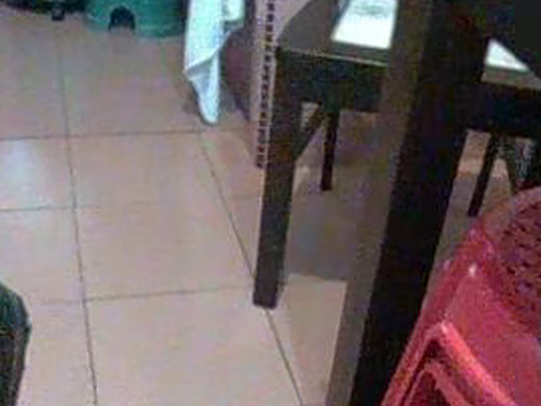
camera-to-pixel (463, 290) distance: 24.5 inches
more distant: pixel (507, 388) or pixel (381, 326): pixel (381, 326)
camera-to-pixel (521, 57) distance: 21.9 inches
